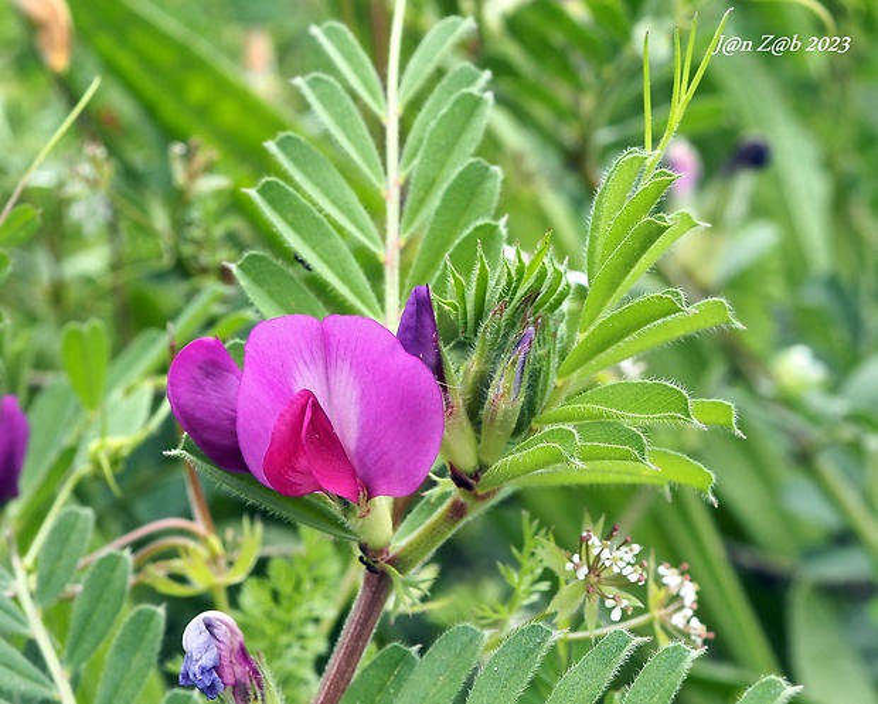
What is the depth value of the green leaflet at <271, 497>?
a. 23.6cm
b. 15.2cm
b.
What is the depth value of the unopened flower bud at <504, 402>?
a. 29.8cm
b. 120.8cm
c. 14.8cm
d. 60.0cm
c.
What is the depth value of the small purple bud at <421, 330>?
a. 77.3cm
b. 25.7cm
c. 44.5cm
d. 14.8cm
d.
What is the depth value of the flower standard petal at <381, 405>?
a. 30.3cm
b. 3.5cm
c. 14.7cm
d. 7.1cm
c.
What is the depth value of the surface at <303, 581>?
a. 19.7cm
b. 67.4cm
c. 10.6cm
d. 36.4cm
a.
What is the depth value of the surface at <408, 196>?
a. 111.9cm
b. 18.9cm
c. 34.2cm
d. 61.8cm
b.
